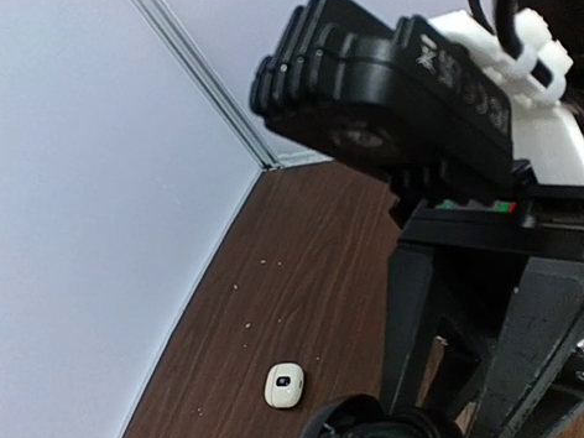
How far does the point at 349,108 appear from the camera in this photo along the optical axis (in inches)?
2.65

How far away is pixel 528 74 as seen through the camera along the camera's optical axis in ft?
0.25

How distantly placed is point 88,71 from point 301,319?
0.51 meters

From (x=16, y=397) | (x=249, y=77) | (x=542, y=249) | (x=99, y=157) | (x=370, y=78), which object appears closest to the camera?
(x=370, y=78)

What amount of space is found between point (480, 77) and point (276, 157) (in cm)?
79.9

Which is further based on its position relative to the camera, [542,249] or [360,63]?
[542,249]

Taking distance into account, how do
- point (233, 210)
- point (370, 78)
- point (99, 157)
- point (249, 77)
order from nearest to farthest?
point (370, 78) < point (99, 157) < point (249, 77) < point (233, 210)

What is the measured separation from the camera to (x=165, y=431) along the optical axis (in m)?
0.52

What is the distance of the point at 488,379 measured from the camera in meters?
0.09

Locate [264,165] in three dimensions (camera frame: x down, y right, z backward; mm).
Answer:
(-114, -60, -883)

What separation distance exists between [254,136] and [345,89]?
800 mm

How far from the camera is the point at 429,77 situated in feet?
0.22

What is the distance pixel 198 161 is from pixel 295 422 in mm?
505

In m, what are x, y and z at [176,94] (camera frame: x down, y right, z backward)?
(-0.229, -0.216, -0.731)

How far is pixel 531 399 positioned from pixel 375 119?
7.8 centimetres

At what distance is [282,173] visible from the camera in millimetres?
795

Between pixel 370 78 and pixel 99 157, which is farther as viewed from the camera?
pixel 99 157

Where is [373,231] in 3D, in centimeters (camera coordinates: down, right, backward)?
(1.7, 11.0, -55.7)

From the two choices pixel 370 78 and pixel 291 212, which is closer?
pixel 370 78

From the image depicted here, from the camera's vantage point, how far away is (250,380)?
502mm

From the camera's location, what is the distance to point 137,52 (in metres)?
0.67

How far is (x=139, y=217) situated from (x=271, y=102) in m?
0.64

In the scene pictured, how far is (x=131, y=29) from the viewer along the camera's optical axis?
0.66 metres
